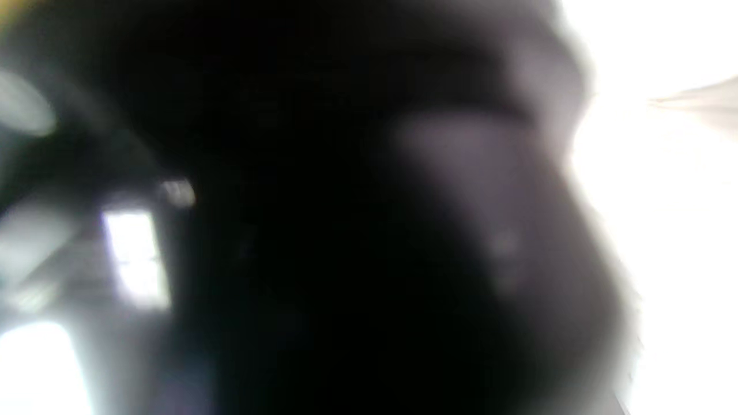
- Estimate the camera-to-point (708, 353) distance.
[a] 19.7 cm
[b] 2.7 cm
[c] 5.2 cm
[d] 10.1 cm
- [a]
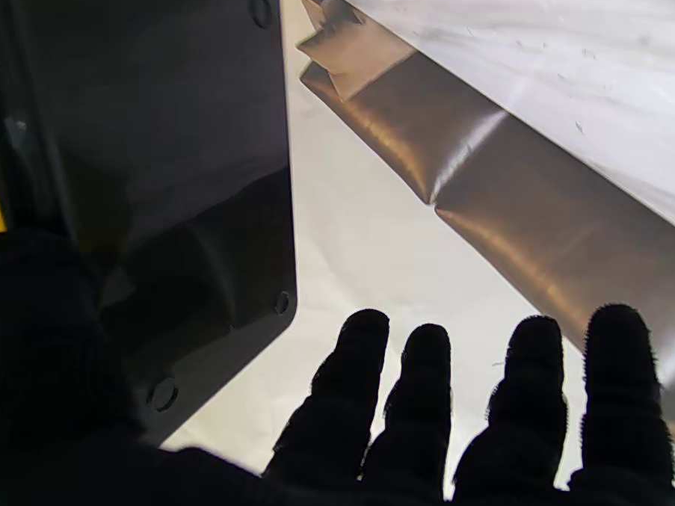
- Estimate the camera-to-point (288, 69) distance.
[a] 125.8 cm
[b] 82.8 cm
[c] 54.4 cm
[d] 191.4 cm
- [b]
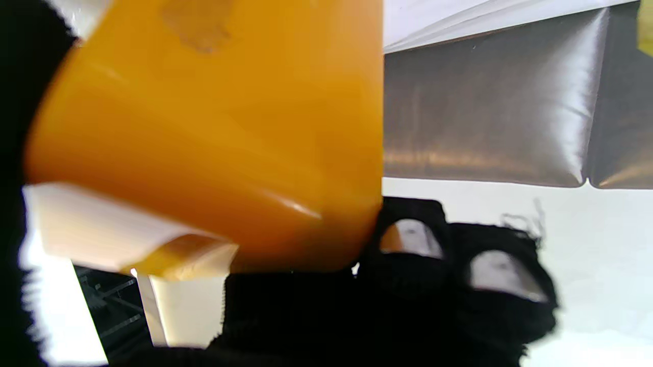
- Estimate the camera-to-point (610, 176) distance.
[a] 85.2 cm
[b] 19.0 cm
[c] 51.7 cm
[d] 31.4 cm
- [d]
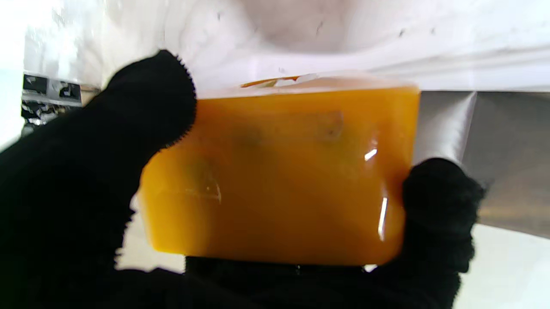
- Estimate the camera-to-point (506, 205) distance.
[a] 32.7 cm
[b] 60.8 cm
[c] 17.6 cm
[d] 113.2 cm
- [a]
